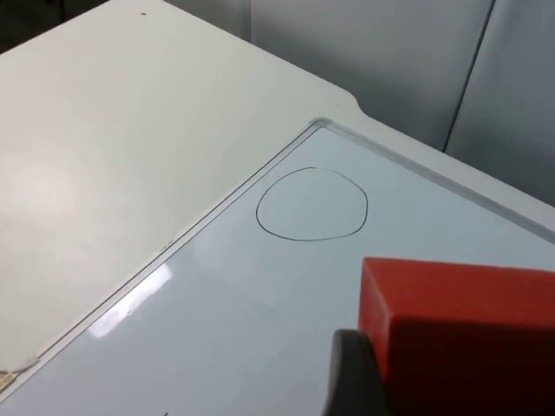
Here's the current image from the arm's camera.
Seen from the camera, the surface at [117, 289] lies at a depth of 58 centimeters.
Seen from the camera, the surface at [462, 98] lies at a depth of 75 centimeters.
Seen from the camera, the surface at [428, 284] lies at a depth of 11 centimeters.
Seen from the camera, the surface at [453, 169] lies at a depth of 71 centimeters.
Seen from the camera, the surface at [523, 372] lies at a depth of 9 centimeters.
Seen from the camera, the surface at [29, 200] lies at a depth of 66 centimeters.
